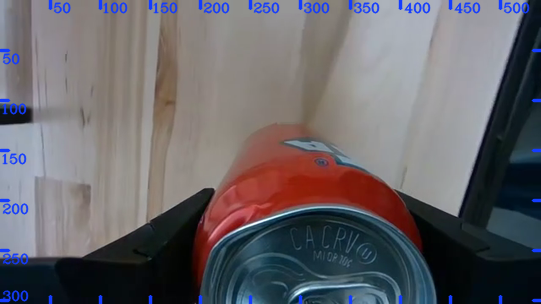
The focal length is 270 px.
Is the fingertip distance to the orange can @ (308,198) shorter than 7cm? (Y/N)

Y

